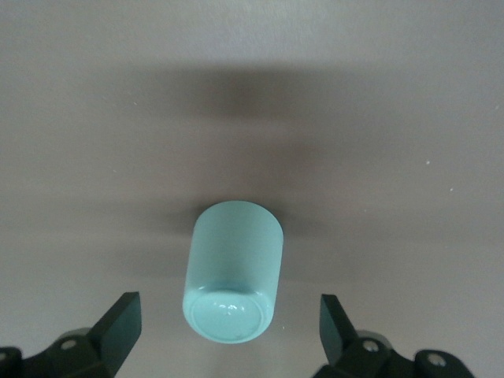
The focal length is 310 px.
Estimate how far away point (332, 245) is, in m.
0.257
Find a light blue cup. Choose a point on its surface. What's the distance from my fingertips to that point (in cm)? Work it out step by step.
Where the fingertips would meet: pixel (233, 301), depth ≈ 16.4 cm
Light blue cup: pixel (235, 256), depth ≈ 19.1 cm
Ahead = object depth - fingertip depth = 19.1 - 16.4 = 2.7 cm
Right of the fingertips ≈ -0.1 cm
Down from the fingertips ≈ -1.8 cm
Total distance = √(ahead² + right² + down²) = √(2.7² + (-0.1)² + (-1.8)²) = 3.2 cm
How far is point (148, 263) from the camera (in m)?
0.270
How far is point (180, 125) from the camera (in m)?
0.218
